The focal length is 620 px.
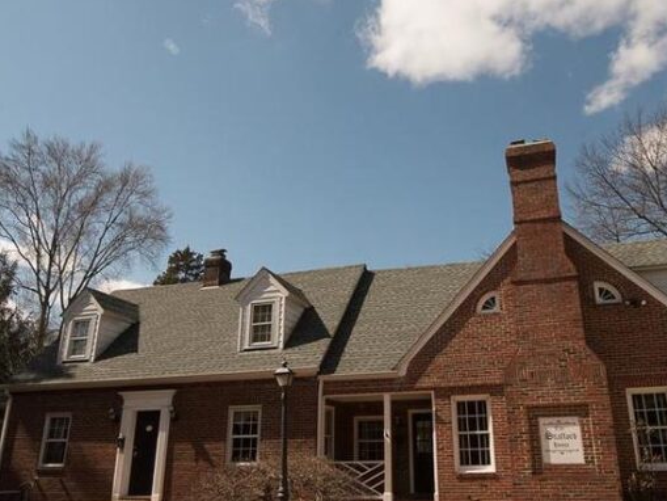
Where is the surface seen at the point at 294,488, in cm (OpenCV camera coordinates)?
(-80, 482, 1268)

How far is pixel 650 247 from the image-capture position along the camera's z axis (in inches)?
652

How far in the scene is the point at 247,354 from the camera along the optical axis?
17.7 meters

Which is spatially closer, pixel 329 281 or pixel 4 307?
pixel 329 281

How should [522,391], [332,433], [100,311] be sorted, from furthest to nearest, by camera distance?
[100,311]
[332,433]
[522,391]

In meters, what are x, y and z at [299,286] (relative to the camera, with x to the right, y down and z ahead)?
(-1.14, 1.21, 20.84)

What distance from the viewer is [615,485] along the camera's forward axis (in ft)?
39.7

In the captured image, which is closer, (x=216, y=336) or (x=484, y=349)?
(x=484, y=349)

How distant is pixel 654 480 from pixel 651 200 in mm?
20122

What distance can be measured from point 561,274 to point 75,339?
15.1 m

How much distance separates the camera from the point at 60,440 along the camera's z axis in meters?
18.7

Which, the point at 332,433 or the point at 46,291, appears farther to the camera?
the point at 46,291

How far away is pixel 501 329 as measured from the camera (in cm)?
1464

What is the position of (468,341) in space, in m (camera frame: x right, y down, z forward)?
(3.21, 2.16, 14.81)

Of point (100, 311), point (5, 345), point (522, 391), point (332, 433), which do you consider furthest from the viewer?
point (5, 345)

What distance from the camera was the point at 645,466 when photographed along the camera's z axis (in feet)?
41.9

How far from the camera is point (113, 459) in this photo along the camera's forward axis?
17464 mm

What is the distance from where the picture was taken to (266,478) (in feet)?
39.8

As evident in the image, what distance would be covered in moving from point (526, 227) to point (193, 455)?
10.4 metres

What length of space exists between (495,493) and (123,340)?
12.8 m

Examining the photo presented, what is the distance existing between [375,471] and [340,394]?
2.17 m

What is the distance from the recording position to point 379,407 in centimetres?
1713

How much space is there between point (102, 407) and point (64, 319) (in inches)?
153
